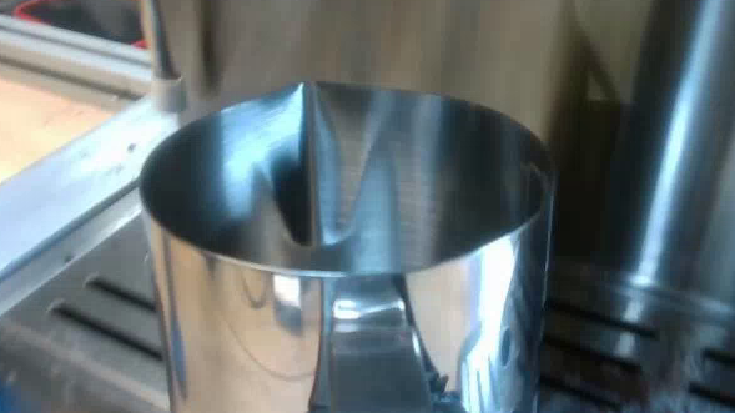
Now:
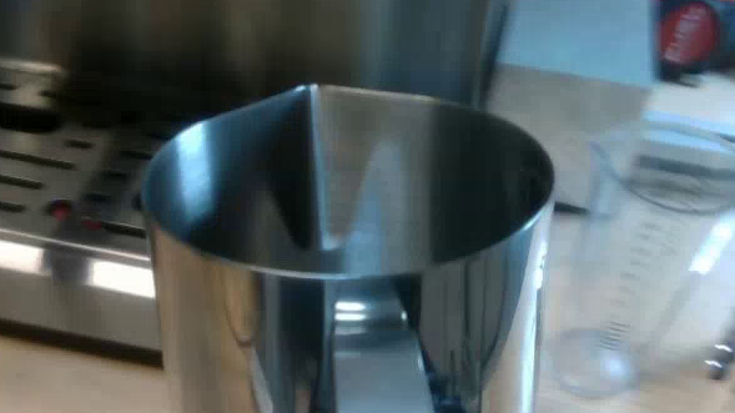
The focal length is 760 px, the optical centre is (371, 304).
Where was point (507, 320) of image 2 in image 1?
moved
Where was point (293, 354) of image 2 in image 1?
moved
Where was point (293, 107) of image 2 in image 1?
moved
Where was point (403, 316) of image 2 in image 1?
moved
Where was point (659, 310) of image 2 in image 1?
out of view
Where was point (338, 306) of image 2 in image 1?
moved
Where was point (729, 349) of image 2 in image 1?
out of view
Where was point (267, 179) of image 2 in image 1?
moved
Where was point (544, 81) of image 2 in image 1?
out of view
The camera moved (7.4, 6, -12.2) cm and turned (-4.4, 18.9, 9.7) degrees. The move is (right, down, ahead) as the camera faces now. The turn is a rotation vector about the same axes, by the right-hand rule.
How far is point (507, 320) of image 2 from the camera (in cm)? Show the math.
Match in image 1: it moved, so can't triangulate
Depth by eye ~ 13.5 cm
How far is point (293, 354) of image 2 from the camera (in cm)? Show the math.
Match in image 1: it moved, so can't triangulate
Depth by eye ~ 12.7 cm
